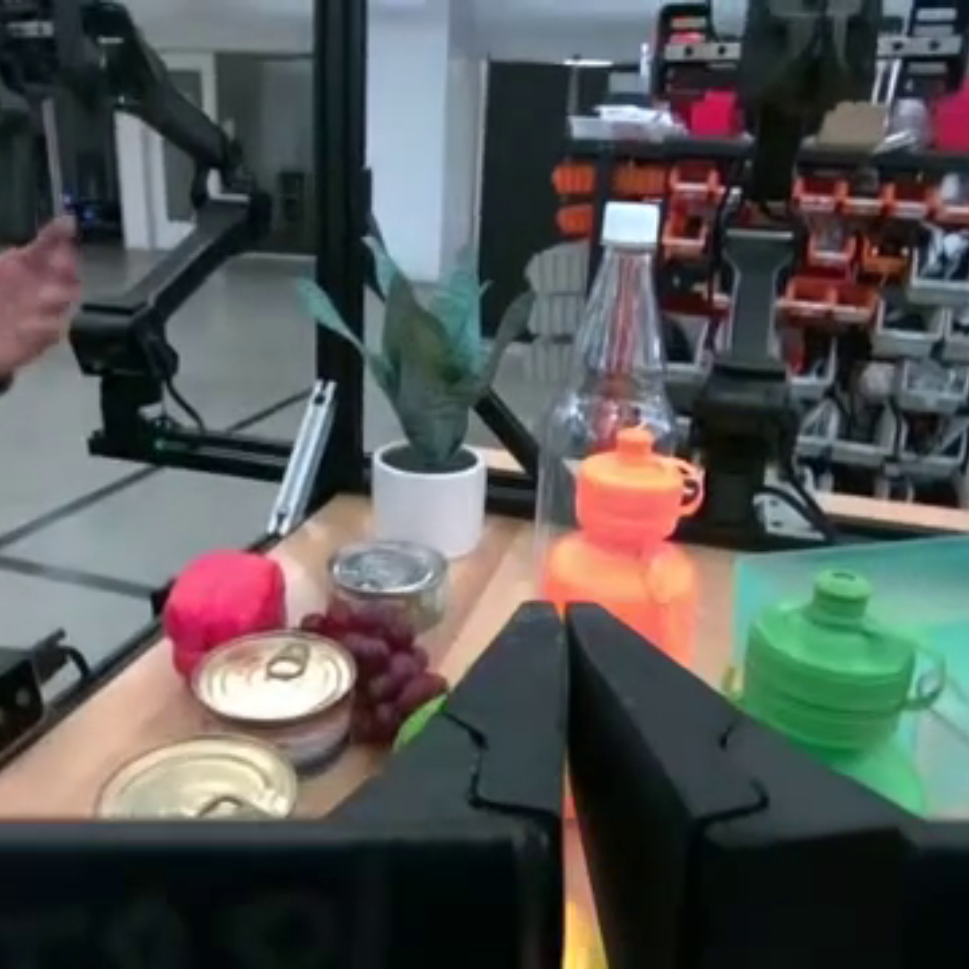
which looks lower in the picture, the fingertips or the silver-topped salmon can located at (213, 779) the silver-topped salmon can located at (213, 779)
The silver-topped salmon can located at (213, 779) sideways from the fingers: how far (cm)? left by 12.7 cm
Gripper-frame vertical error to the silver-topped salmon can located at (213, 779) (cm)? down by 20.4 cm
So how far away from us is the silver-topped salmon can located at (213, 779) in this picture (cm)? around 39.0 cm
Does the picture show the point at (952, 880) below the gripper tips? yes
